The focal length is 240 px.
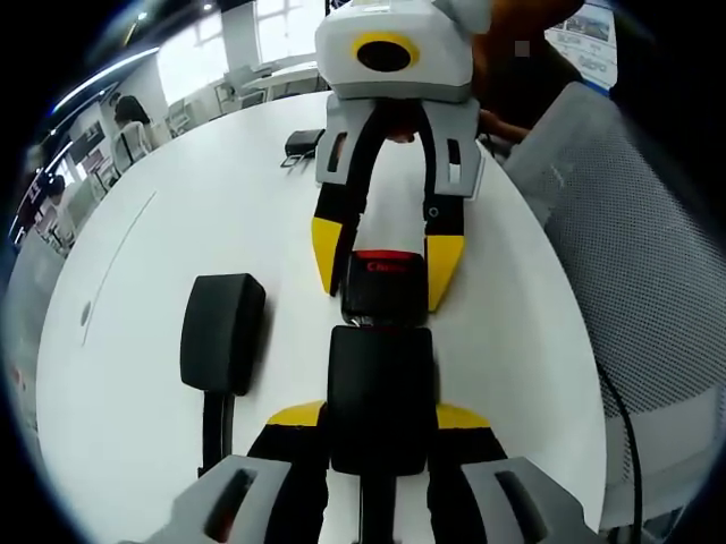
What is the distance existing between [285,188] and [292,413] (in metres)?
0.215

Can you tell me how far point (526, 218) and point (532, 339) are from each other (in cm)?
13.2

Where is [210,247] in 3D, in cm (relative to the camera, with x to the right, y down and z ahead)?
(-15.3, -4.0, 18.5)

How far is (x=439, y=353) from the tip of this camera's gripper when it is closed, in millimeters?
46

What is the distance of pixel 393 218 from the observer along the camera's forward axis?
19.4cm

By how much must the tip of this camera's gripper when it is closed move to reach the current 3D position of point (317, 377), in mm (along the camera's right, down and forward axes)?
(-36, -8, 14)

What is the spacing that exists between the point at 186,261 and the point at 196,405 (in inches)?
5.38

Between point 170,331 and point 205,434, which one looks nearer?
point 205,434

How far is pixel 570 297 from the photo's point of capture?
0.153 m

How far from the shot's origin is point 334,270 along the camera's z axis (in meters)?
0.148

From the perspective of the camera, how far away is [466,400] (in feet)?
0.397

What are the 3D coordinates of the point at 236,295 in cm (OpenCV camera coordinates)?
(-8.0, 0.3, 12.4)

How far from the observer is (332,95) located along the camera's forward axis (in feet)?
0.382

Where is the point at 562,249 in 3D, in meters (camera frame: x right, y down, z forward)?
(0.185, -0.040, 0.182)

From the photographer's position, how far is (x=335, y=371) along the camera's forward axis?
10.0cm

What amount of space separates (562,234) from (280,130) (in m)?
0.432

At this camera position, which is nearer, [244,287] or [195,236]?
[244,287]

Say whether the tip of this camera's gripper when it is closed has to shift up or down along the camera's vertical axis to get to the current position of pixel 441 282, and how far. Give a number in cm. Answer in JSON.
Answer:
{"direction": "up", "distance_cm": 6.3}

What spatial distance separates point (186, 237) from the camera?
7.67 inches

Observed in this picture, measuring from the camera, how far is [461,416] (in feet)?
0.286

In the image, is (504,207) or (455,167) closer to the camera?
(455,167)

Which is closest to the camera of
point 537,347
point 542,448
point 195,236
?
point 542,448

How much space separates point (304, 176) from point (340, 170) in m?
0.129

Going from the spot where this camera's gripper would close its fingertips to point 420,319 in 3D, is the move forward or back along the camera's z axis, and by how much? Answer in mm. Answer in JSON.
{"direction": "forward", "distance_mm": 24}

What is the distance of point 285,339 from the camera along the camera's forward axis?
14.1 centimetres

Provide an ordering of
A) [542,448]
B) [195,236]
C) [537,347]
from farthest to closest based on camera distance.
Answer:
[195,236] → [537,347] → [542,448]

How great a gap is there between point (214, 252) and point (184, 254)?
0.045m
